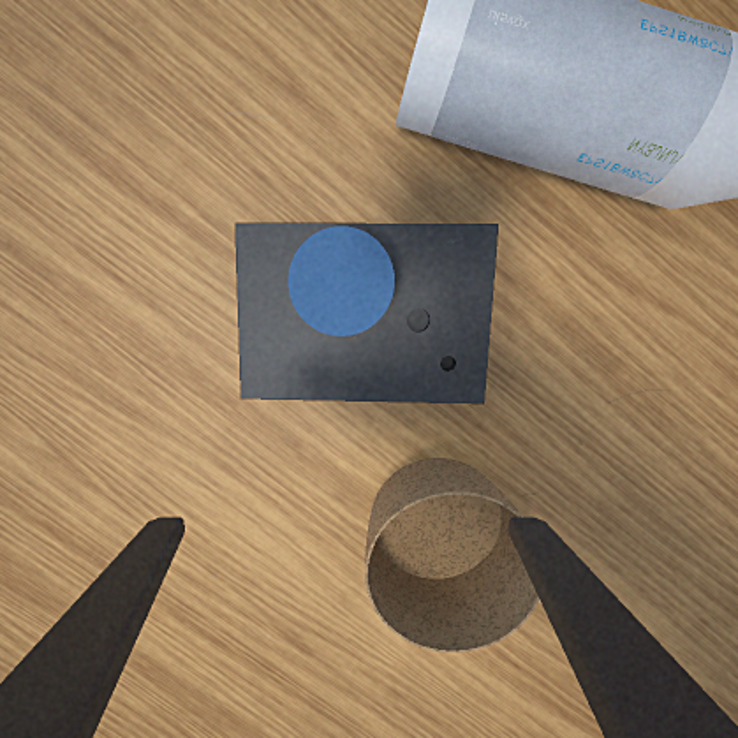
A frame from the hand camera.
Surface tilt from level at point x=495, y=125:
60°
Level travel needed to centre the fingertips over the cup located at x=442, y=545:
8.8 cm
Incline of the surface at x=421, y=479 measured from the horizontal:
87°
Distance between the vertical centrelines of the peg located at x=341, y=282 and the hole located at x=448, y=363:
5.8 cm
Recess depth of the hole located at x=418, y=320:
0.5 cm
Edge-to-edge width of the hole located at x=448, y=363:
0.7 cm
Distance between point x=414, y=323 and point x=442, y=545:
12.5 cm
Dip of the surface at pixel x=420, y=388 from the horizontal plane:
0°
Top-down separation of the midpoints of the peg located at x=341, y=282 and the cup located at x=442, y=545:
13.4 cm
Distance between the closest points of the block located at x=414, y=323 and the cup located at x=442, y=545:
3.3 cm
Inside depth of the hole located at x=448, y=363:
0.9 cm
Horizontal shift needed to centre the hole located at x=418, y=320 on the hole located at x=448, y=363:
2.4 cm
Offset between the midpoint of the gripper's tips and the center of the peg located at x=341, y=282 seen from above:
4.9 cm
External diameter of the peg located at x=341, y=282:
3.9 cm
